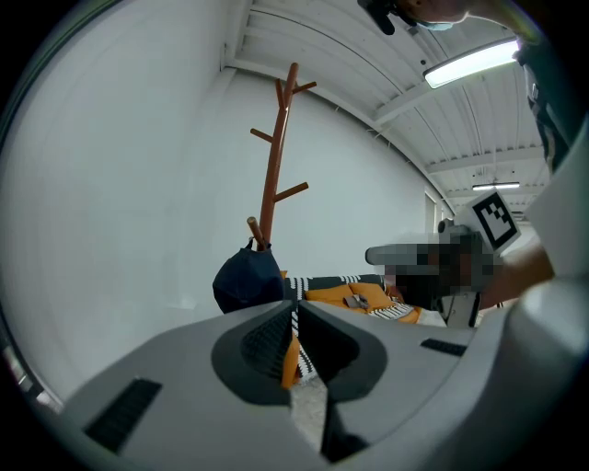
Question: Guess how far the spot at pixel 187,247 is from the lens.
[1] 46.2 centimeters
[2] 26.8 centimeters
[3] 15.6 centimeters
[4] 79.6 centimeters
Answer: 4

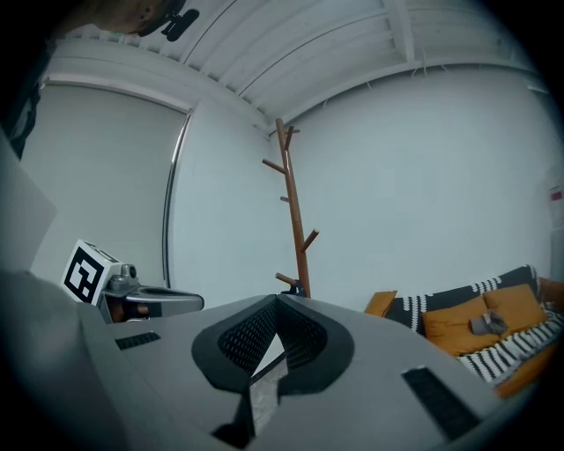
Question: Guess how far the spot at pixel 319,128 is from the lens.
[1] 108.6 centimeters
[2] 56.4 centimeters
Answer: 1

